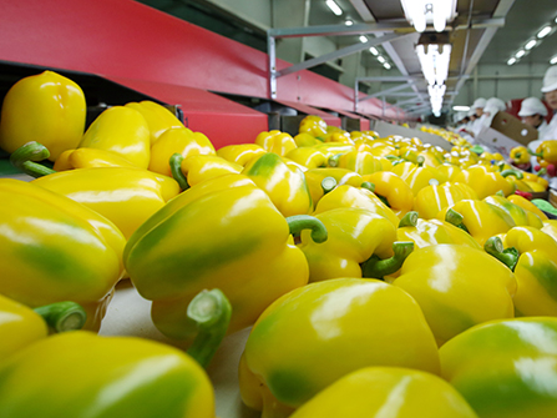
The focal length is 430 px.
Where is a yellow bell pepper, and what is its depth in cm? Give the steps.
Position in the image: (217, 252)
Opposite edges: (130, 275), (319, 225)
Span in pixels = √((319 - 130)² + (275 - 225)²) = 196 px
Real span ≈ 11.8 cm
Depth = focal length × real span / span in pixels = 430 × 11.8 / 196 = 25.9 cm
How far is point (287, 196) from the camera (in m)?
0.392
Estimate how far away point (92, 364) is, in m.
0.147
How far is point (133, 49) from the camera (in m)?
0.933
